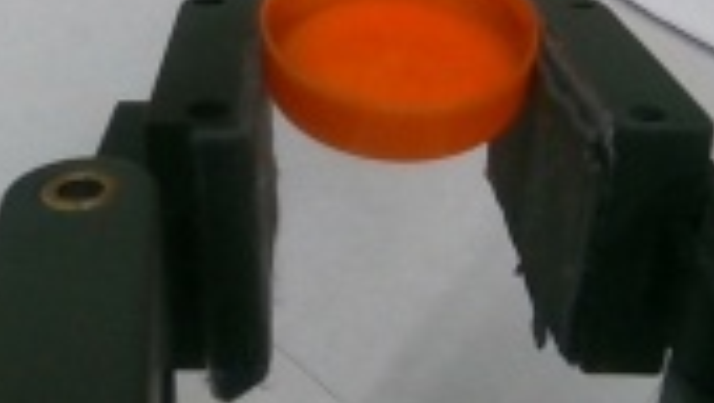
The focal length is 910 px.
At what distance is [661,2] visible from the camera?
7.31 inches

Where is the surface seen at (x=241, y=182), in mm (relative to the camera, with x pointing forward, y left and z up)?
(82, 10, 2)

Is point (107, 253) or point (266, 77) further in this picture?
point (266, 77)

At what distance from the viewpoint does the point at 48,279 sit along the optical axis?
0.067 meters

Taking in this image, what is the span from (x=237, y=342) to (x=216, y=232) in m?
0.011

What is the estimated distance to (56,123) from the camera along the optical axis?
0.584 ft

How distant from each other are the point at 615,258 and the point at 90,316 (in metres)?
0.049

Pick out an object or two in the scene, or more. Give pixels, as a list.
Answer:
- orange cap (401, 48)

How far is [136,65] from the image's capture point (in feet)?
0.607

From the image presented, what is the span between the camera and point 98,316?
0.209 feet

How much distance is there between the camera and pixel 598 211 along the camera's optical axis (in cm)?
8.5

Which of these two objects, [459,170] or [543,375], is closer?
[543,375]

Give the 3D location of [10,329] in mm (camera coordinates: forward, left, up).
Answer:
(63, 24, -9)

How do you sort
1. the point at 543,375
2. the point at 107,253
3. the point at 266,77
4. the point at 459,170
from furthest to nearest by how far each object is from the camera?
the point at 459,170, the point at 543,375, the point at 266,77, the point at 107,253

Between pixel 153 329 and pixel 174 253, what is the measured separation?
20mm

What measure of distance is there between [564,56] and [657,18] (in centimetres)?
9.9

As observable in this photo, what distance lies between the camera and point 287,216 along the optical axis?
0.542 feet

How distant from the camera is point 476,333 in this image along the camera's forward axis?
0.152 m
